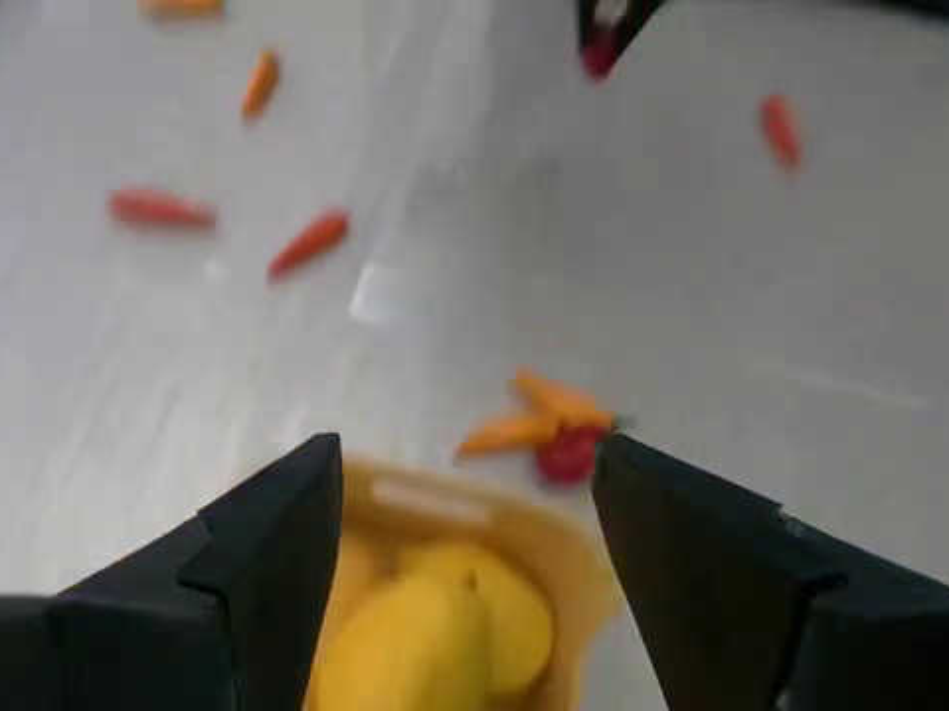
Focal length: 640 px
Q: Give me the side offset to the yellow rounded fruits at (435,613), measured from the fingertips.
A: left by 0.2 centimetres
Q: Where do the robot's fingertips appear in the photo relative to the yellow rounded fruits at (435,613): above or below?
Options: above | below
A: above
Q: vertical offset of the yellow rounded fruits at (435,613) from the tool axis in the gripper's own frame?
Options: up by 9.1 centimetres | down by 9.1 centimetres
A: down by 9.1 centimetres
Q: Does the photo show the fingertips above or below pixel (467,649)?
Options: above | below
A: above
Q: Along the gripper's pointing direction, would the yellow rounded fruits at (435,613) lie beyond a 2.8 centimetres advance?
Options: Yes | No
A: Yes
